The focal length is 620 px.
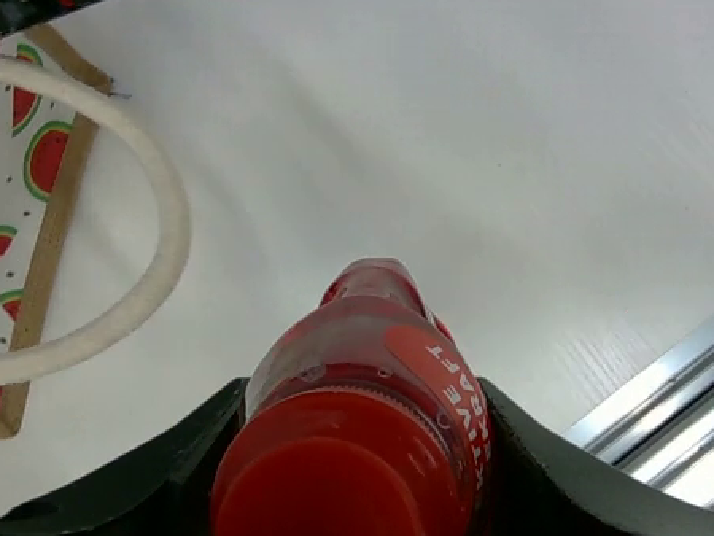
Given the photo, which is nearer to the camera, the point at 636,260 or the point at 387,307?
the point at 387,307

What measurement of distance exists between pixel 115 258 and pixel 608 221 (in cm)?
29.0

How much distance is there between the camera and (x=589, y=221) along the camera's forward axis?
367mm

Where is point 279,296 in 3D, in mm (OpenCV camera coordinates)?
(-45, 17, 361)

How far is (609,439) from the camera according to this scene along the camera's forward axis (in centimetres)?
34.9

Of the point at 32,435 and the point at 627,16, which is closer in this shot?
the point at 32,435

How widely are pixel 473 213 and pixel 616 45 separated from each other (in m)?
0.136

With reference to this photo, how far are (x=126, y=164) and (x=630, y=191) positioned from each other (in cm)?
29.9

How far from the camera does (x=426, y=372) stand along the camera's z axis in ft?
0.333

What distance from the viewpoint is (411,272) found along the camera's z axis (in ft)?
1.185

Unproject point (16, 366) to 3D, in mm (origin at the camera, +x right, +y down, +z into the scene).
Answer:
(-106, 31, 191)

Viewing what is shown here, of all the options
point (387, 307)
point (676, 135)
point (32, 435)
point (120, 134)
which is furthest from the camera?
point (676, 135)

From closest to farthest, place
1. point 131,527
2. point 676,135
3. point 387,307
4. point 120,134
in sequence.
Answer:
point 131,527 → point 387,307 → point 120,134 → point 676,135

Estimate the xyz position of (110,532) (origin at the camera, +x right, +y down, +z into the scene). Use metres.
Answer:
(-0.026, 0.028, 0.063)

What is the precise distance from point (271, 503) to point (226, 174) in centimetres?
31.6

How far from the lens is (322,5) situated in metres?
0.387

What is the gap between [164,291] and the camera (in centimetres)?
19.6

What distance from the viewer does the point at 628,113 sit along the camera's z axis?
1.235ft

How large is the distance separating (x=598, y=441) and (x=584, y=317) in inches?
2.82

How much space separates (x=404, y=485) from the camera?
2.85 inches

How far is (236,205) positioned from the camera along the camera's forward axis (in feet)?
1.208

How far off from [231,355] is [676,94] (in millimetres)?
307

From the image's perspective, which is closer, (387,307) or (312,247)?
(387,307)
